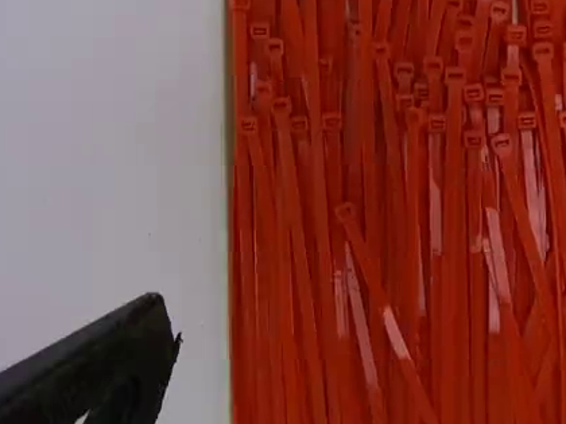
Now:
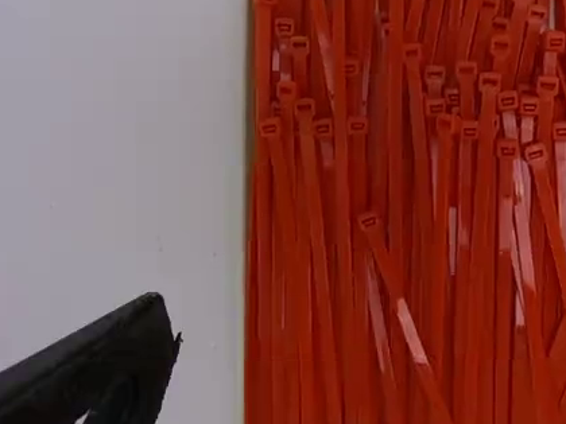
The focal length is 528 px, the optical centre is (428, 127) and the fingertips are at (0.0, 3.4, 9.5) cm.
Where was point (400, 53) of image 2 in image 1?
[371, 51]
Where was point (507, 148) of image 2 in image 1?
[474, 138]
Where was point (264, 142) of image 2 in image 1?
[243, 139]
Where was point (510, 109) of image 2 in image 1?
[476, 101]
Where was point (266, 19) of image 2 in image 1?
[241, 23]
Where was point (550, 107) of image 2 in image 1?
[515, 97]
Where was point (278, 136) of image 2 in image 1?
[256, 133]
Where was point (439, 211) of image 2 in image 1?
[412, 199]
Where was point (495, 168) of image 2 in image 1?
[463, 158]
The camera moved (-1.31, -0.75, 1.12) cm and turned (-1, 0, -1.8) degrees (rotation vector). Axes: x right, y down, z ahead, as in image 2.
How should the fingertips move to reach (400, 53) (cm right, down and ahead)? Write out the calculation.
Same point in image 1: (371, 51)
Lens distortion: small
Corrected for the turn = (371, 51) rotated by (1, 0, 1.8) degrees = (373, 40)
Disparity in x = 373 - 400 = -27 px
Pixels from centre = 373 - 428 = -55 px
Depth = (focal length * move right - pixels from centre * move ahead) / disparity = (528 * (-1.31) - (-55) * 1.12) / (-27) = (-691.68 - (-61.6)) / (-27) = -630.08 / (-27) = 23.3 cm
Right of the camera = (x - centre x) * depth / focal length = (400 - 428) * 23.3 / 528 = -1.2 cm
Down from the camera = (y - centre y) * depth / focal length = (53 - 127) * 23.3 / 528 = -3.3 cm
Offset = (right, down, depth) - fingertips = (-1.2, -3.3, 23.3) - (0.0, 3.4, 9.5) = (-1.2, -6.7, 13.8) cm
Would closing now pinch that exact spot? no
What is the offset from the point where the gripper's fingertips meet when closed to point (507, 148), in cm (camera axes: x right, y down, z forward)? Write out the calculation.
Same point in image 1: (474, 138)
Lens distortion: small
Corrected for the turn = (474, 138) rotated by (1, 0, 1.8) degrees = (474, 130)
Disparity in x = 474 - 507 = -33 px
Pixels from centre = 474 - 428 = 46 px
Depth = (focal length * move right - pixels from centre * move ahead) / disparity = (528 * (-1.31) - 46 * 1.12) / (-33) = (-691.68 - 51.52) / (-33) = -743.2 / (-33) = 22.5 cm
Right of the camera = (x - centre x) * depth / focal length = (507 - 428) * 22.5 / 528 = 3.4 cm
Down from the camera = (y - centre y) * depth / focal length = (148 - 127) * 22.5 / 528 = 0.9 cm
Offset = (right, down, depth) - fingertips = (3.4, 0.9, 22.5) - (0.0, 3.4, 9.5) = (3.4, -2.5, 13.0) cm
Would closing now pinch that exact spot? no
